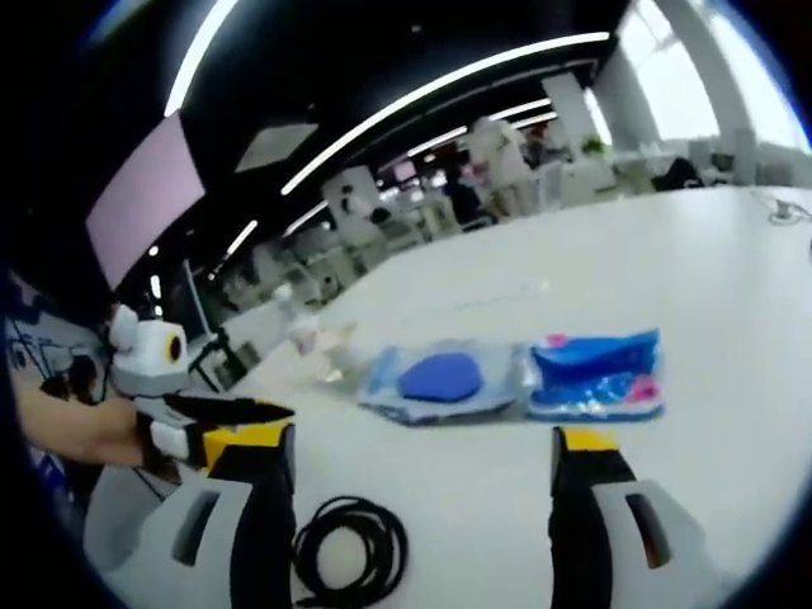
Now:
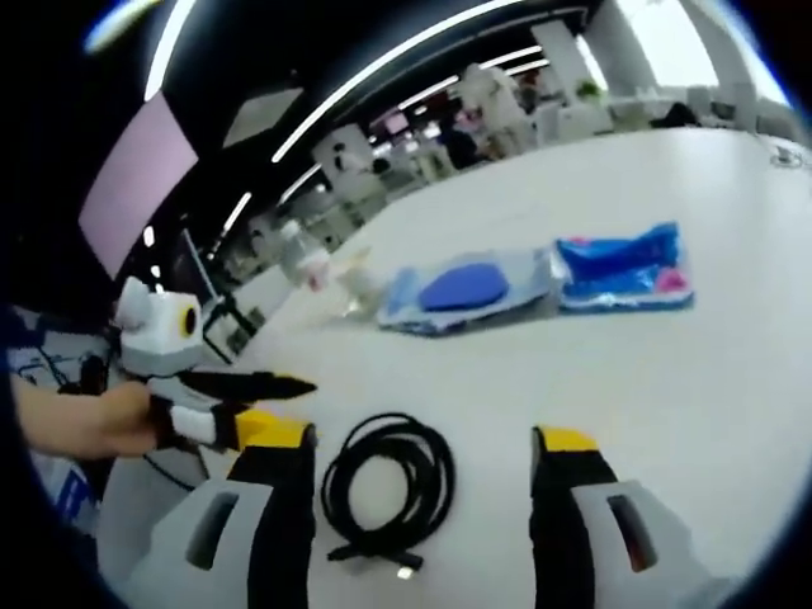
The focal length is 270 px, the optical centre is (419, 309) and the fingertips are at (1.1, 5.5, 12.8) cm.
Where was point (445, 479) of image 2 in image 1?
[398, 557]
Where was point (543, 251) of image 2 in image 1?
[520, 349]
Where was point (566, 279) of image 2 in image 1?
[536, 386]
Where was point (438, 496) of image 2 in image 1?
[390, 571]
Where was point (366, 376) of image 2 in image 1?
[341, 451]
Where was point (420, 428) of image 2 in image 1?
[383, 512]
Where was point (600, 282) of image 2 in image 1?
[571, 389]
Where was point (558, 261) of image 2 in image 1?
[531, 368]
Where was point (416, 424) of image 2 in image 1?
[380, 508]
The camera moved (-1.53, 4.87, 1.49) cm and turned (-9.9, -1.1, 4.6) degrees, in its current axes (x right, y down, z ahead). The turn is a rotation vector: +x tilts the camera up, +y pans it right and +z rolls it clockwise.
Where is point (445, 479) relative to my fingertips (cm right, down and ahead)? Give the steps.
Match in image 1: (398, 557)
Lens distortion: too large to triangulate
Depth by eye ≈ 14.8 cm
Right of the camera ≈ 1.6 cm
Down from the camera ≈ 10.9 cm
From the fingertips = (right, down, depth) − fingertips = (1.6, 10.9, 14.8) − (1.1, 5.5, 12.8) = (0.5, 5.4, 2.0) cm
Would closing now pinch that exact spot? no
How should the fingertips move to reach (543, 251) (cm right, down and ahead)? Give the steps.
Match in image 1: (520, 349)
Lens distortion: too large to triangulate
Depth by eye ≈ 26.7 cm
Right of the camera ≈ 13.5 cm
Down from the camera ≈ -6.3 cm
From the fingertips = (right, down, depth) − fingertips = (13.5, -6.3, 26.7) − (1.1, 5.5, 12.8) = (12.4, -11.8, 13.9) cm
Would closing now pinch that exact spot? no
